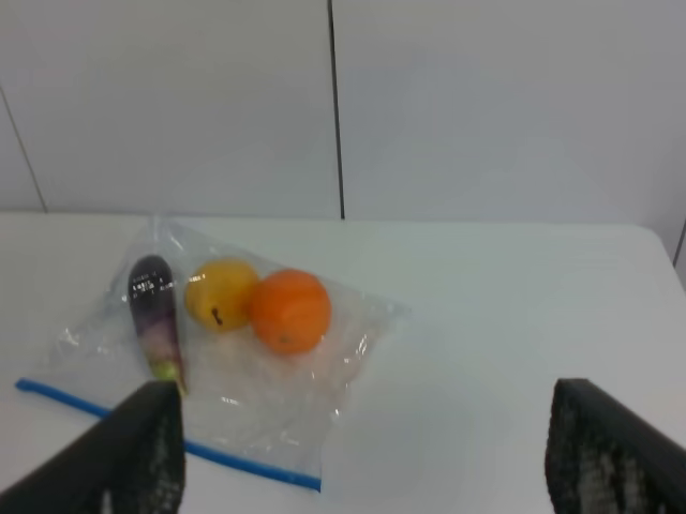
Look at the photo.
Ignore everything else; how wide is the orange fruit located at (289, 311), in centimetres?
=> 7.7 centimetres
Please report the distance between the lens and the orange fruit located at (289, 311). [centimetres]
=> 57.4 centimetres
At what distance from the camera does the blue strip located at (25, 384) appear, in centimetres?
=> 59.1 centimetres
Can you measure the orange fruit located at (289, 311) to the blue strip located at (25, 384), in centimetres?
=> 24.8 centimetres
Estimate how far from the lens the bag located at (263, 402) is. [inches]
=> 22.4 inches
